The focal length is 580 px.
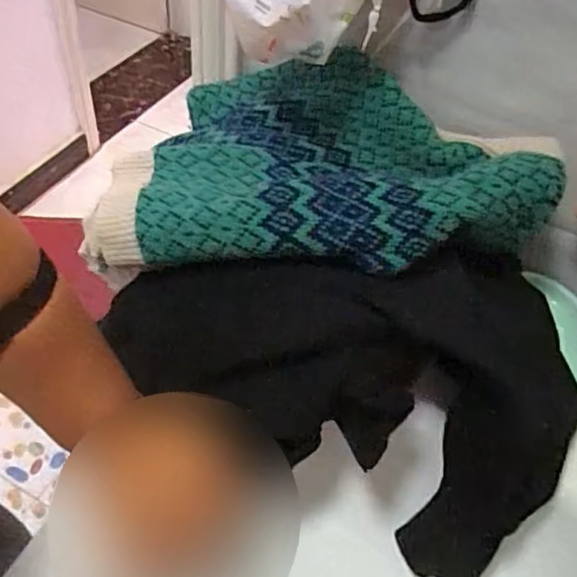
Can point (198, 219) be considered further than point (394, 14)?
No

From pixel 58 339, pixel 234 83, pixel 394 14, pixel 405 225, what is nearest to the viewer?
pixel 58 339

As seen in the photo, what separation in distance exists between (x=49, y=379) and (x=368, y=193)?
25.1 centimetres

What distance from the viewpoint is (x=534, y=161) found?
444 mm

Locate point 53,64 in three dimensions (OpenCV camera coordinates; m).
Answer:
(-0.684, -0.658, 1.629)

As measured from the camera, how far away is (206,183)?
47.1 centimetres

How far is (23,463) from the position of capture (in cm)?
127.9

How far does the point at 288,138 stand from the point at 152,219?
16.0 centimetres

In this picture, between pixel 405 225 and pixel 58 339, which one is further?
pixel 405 225

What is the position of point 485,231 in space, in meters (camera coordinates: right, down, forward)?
(0.143, -0.044, 0.420)

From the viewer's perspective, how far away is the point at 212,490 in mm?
423

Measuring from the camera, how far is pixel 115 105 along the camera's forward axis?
2.046 metres

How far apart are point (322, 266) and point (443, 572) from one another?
0.929 feet

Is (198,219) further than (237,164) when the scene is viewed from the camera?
No

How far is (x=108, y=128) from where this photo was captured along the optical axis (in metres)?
2.022

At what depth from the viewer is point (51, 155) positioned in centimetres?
171.8

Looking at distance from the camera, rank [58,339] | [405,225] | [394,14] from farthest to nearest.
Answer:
[394,14] > [405,225] > [58,339]

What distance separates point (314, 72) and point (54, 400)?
0.356 meters

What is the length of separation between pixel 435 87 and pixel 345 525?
0.399m

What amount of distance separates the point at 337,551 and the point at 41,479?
93.2 cm

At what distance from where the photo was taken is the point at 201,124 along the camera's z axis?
0.565 metres

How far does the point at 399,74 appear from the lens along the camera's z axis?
51.8cm

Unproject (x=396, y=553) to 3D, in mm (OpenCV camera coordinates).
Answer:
(93, 221, 536)
